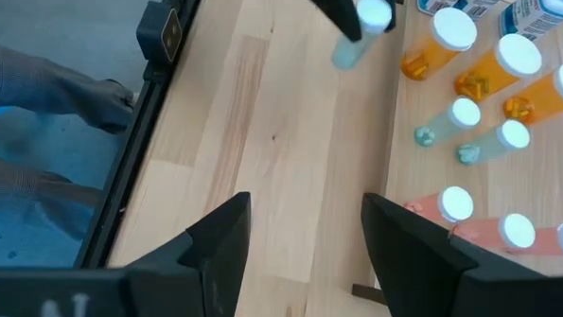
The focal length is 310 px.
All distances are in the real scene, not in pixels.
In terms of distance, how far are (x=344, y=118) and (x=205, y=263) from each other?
0.329 m

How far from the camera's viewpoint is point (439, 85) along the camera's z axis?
354mm

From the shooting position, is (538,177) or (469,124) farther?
(538,177)

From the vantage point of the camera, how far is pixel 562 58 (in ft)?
1.491

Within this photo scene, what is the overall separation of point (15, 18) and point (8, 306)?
172.0cm

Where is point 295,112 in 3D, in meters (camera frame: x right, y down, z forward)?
(0.016, -0.054, 0.361)

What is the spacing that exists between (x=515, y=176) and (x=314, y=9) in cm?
31.2

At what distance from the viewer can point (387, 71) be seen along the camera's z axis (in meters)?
0.404

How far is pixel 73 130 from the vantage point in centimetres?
111.4

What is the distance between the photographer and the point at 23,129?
3.562 feet

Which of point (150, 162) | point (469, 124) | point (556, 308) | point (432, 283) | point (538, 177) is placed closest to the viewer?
point (556, 308)

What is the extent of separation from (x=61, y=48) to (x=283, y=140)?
134.3 cm

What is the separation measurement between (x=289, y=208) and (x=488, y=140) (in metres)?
0.201

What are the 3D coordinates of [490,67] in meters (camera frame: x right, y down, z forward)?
(0.208, -0.090, 0.308)

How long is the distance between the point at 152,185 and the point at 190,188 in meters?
0.038

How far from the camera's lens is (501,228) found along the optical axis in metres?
0.247

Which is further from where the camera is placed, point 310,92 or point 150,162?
point 310,92

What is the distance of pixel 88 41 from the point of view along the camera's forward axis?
1.266 m

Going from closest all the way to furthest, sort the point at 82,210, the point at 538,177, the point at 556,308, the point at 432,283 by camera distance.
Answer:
the point at 556,308 < the point at 432,283 < the point at 538,177 < the point at 82,210

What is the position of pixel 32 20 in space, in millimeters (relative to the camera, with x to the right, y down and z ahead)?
(-1041, -578, 1252)

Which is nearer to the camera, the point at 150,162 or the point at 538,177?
the point at 150,162

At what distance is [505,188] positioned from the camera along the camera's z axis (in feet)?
1.075

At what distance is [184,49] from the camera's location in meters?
0.361
